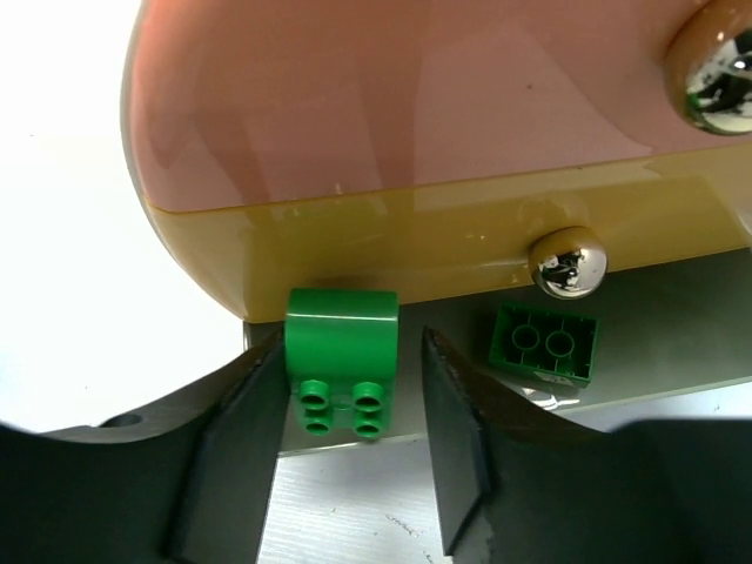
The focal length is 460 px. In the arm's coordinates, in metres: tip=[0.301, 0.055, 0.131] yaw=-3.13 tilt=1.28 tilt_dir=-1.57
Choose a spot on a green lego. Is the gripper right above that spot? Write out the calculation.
Green lego: at (544, 346)
Going straight down, the gripper lands at: (356, 340)
Error right in the image ≈ 0.070 m
Error up in the image ≈ 0.005 m
Image right, in the arm's axes = (cos(yaw), sin(yaw)) = (cos(-3.13), sin(-3.13)) = (-1.000, -0.012)
Image up, in the arm's axes = (-sin(yaw), cos(yaw)) = (0.012, -1.000)
Move = error right × image right + error up × image up = 0.070 × (-1.000, -0.012) + 0.005 × (0.012, -1.000) = (-0.070, -0.006) m
Target = tip + move = (0.301, 0.055) + (-0.070, -0.006) = (0.231, 0.049) m
Length of the move = √((-0.070)² + (-0.006)²) = 0.070 m
Lined up (within 0.02 m)? 0.070 ≥ 0.02, so no
